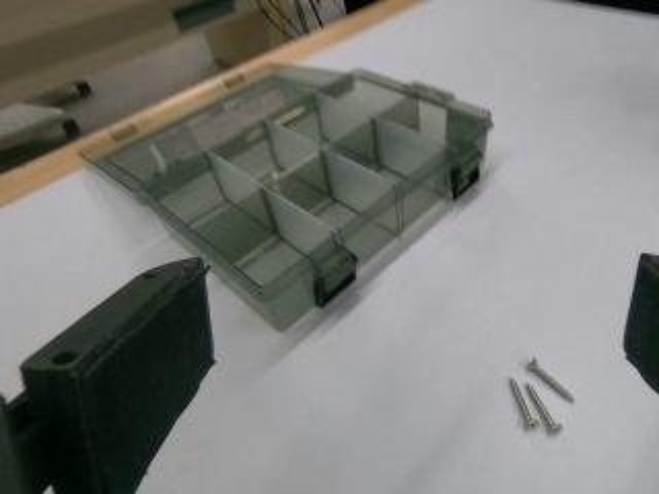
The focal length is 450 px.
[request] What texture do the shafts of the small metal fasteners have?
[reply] Spiral threads
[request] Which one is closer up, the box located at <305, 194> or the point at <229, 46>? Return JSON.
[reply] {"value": "box located at <305, 194>"}
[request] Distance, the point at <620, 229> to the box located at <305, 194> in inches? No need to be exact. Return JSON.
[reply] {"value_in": 8}
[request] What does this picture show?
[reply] An open, see-through grey plastic organizer with dividers sits on a white table near three small screws, with dark gripper fingers at the edges.
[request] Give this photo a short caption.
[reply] Open compartment case and loose screws
